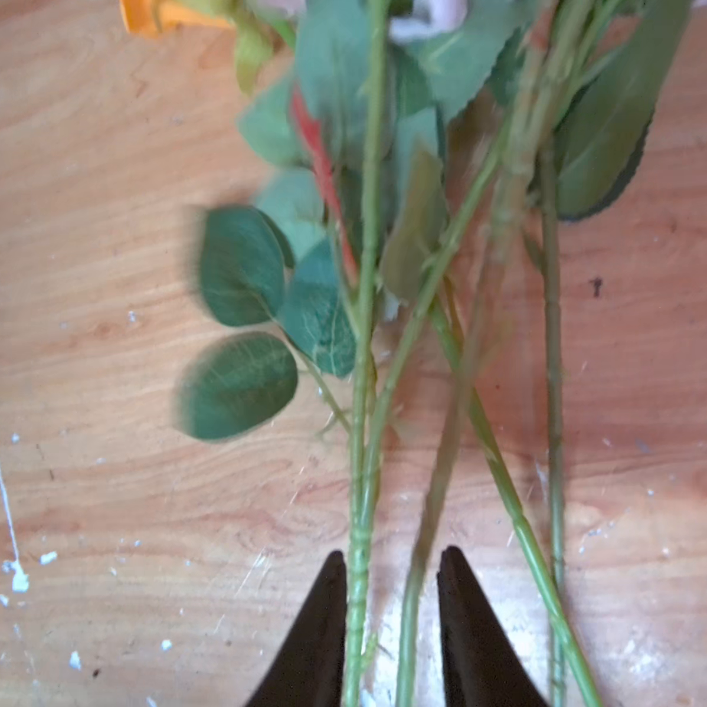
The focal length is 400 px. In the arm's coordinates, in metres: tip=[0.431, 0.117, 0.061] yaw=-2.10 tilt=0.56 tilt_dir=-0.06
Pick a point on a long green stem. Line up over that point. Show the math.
Long green stem: at (552, 269)
Spot straight below the gripper: (424, 502)
Gap right in the image: about 0.041 m
Gap up in the image: about 0.072 m
Image right, in the arm's axes = (cos(yaw), sin(yaw)) = (cos(-2.10), sin(-2.10)) = (-0.505, -0.863)
Image up, in the arm's axes = (-sin(yaw), cos(yaw)) = (0.863, -0.505)
Move = gap right * image right + gap up * image up = 0.041 * (-0.505, -0.863) + 0.072 * (0.863, -0.505) = (0.041, -0.072) m
Goal = tip + move = (0.431, 0.117) + (0.041, -0.072) = (0.472, 0.045) m
Distance to move = sqrt(0.041^2 + (-0.072)^2) = 0.083 m
Lined up before the move (within 0.02 m)? 0.083 >= 0.02, so no
